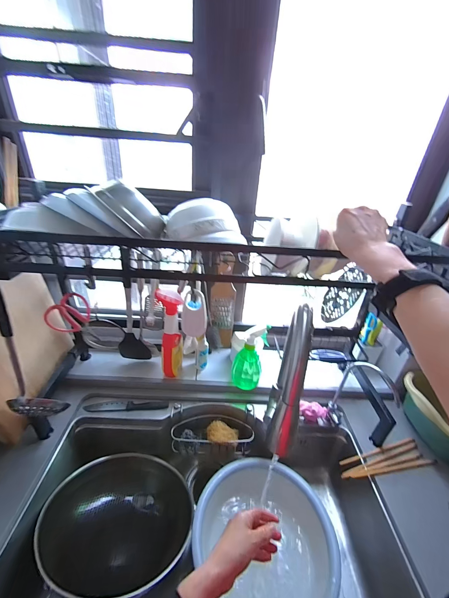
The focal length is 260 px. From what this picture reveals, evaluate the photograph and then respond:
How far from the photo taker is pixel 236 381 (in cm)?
74.5

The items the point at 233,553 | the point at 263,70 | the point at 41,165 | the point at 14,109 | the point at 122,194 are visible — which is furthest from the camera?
the point at 41,165

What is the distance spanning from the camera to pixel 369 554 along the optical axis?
2.020ft

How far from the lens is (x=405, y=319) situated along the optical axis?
28.1 centimetres

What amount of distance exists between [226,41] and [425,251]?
577 mm

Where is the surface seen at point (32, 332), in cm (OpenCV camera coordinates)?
(-48.8, 8.6, 65.1)

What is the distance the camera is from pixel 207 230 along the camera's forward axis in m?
0.449

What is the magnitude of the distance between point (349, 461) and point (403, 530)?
0.463 feet

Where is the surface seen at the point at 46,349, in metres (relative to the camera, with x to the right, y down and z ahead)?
(-0.481, 0.136, 0.690)

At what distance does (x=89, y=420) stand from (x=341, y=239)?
2.544 ft

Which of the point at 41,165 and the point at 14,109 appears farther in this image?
the point at 41,165

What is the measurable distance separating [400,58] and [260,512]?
1103 millimetres

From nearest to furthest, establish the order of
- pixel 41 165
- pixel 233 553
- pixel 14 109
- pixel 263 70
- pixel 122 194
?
pixel 233 553 < pixel 122 194 < pixel 263 70 < pixel 14 109 < pixel 41 165

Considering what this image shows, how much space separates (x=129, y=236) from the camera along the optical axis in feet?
1.440

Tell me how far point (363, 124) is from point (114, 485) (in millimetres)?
1239

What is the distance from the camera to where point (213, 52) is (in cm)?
50.6

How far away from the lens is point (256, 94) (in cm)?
53.8

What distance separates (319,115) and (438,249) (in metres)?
0.566

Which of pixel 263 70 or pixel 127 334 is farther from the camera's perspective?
pixel 127 334

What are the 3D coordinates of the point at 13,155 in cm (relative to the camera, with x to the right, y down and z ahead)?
(-39.3, -26.7, 47.6)

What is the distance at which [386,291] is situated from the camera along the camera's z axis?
305 mm

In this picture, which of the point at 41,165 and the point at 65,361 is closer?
the point at 65,361

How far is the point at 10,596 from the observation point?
18.85 inches
